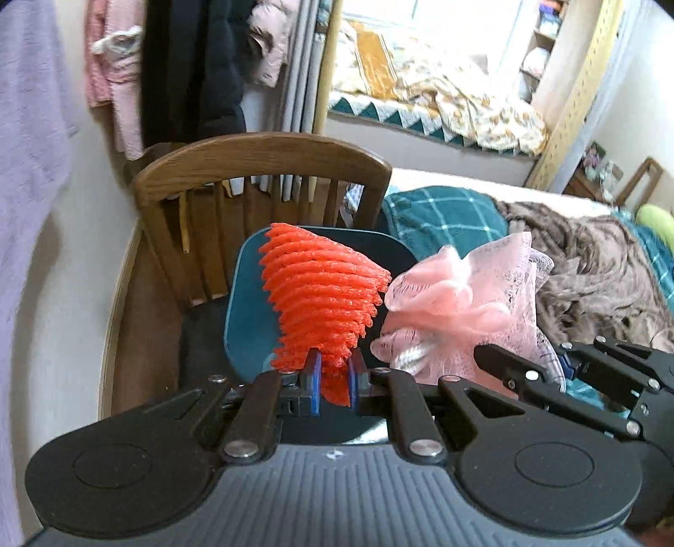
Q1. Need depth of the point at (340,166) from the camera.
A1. 51.3 cm

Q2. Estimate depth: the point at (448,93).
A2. 136.3 cm

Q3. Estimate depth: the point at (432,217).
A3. 65.9 cm

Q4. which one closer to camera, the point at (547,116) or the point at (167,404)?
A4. the point at (167,404)

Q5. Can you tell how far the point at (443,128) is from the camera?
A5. 149.9 cm

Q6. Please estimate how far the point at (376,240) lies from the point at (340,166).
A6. 18.1 cm

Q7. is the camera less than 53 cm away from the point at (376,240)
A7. yes

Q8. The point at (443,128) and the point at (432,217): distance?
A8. 115.0 cm

